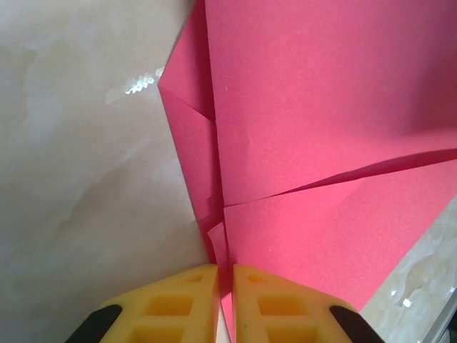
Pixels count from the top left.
Before approaching the pink paper seen at 330,88, how far must I move horizontally and vertically to be lined up?
Answer: The offset is 0.035 m right and 0.056 m up.
Compute the distance along the gripper's forward axis from the finger tips to the pink paper seen at 330,88.
Answer: Something like 0.028 m.
